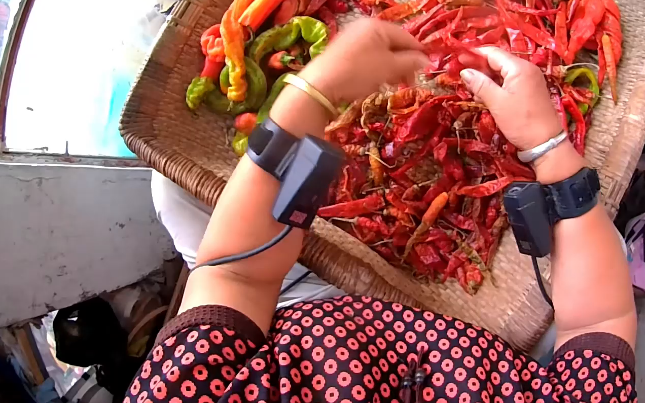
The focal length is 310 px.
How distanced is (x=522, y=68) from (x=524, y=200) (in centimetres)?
11.2

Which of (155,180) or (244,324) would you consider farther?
(155,180)

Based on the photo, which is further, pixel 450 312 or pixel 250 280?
pixel 450 312

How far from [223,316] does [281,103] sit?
6.85 inches

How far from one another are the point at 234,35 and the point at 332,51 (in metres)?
0.160

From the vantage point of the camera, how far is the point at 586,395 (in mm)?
149

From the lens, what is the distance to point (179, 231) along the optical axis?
1.285ft

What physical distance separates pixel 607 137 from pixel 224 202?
0.430 metres

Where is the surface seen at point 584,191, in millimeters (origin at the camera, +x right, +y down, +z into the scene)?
(215, -3, 191)

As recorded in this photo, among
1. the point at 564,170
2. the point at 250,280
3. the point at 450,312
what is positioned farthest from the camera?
the point at 450,312

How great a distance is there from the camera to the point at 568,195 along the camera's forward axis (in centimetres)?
20.2

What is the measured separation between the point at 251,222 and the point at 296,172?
6.2cm

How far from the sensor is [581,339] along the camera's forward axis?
7.86 inches

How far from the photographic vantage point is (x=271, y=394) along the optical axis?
7.18 inches

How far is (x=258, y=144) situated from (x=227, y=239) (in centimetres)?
8.4

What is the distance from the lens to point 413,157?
1.173 feet

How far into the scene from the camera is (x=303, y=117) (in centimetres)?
23.8

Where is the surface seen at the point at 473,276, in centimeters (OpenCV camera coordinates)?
(17.9, 9.4, 33.9)

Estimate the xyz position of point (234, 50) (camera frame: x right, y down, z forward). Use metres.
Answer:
(-0.102, -0.165, 0.310)

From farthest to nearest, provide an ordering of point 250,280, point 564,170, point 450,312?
point 450,312 > point 250,280 > point 564,170

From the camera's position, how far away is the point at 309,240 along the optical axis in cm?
32.9

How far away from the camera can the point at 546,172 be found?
0.695ft
